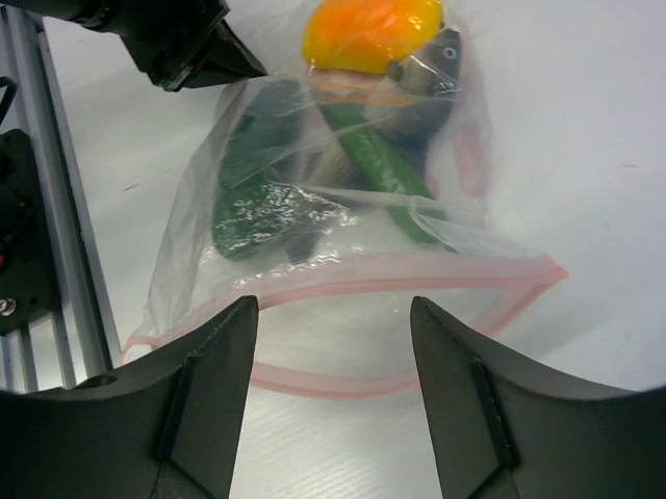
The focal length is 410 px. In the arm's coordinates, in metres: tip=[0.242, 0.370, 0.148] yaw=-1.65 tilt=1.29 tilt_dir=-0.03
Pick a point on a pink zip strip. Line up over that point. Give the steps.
Pink zip strip: pixel (416, 272)
Going straight down, the gripper lands at: (366, 362)
Gap right in the image ≈ 0.036 m
Gap up in the image ≈ 0.043 m
Image right, in the arm's axes = (cos(yaw), sin(yaw)) = (cos(-1.65), sin(-1.65)) = (-0.079, -0.997)
Image up, in the arm's axes = (-sin(yaw), cos(yaw)) = (0.997, -0.079)
Move = gap right · image right + gap up · image up = 0.036 · (-0.079, -0.997) + 0.043 · (0.997, -0.079) = (0.040, -0.039) m
New position = tip + move = (0.242, 0.370) + (0.040, -0.039) = (0.282, 0.331) m
Distance to move = √(0.040² + (-0.039)²) = 0.056 m
Lined up to begin with (within 0.02 m)? 0.056 ≥ 0.02, so no
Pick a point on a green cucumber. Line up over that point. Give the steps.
Green cucumber: pixel (380, 167)
Going straight down, the gripper lands at: (366, 362)
Gap right in the image ≈ 0.017 m
Gap up in the image ≈ 0.126 m
Image right, in the arm's axes = (cos(yaw), sin(yaw)) = (cos(-1.65), sin(-1.65)) = (-0.079, -0.997)
Image up, in the arm's axes = (-sin(yaw), cos(yaw)) = (0.997, -0.079)
Move = gap right · image right + gap up · image up = 0.017 · (-0.079, -0.997) + 0.126 · (0.997, -0.079) = (0.124, -0.027) m
New position = tip + move = (0.242, 0.370) + (0.124, -0.027) = (0.366, 0.343) m
Distance to move = √(0.124² + (-0.027)²) = 0.127 m
Lined up to begin with (within 0.02 m)? 0.127 ≥ 0.02, so no
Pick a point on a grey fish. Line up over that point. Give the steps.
Grey fish: pixel (421, 62)
Going straight down, the gripper lands at: (366, 362)
Gap right in the image ≈ 0.053 m
Gap up in the image ≈ 0.209 m
Image right, in the arm's axes = (cos(yaw), sin(yaw)) = (cos(-1.65), sin(-1.65)) = (-0.079, -0.997)
Image up, in the arm's axes = (-sin(yaw), cos(yaw)) = (0.997, -0.079)
Move = gap right · image right + gap up · image up = 0.053 · (-0.079, -0.997) + 0.209 · (0.997, -0.079) = (0.204, -0.069) m
New position = tip + move = (0.242, 0.370) + (0.204, -0.069) = (0.446, 0.301) m
Distance to move = √(0.204² + (-0.069)²) = 0.215 m
Lined up to begin with (within 0.02 m)? 0.215 ≥ 0.02, so no
